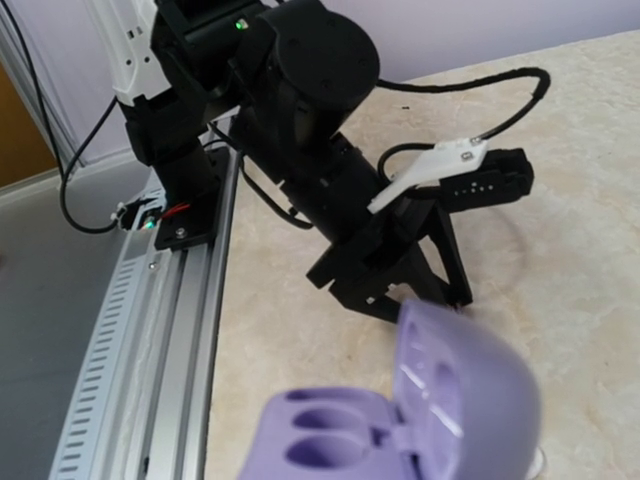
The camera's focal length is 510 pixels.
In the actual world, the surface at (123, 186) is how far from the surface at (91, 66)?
Just about 194 mm.
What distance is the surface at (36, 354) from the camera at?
Its depth is about 461 mm.
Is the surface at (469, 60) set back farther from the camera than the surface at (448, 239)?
yes
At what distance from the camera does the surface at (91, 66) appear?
It's about 704 mm away.
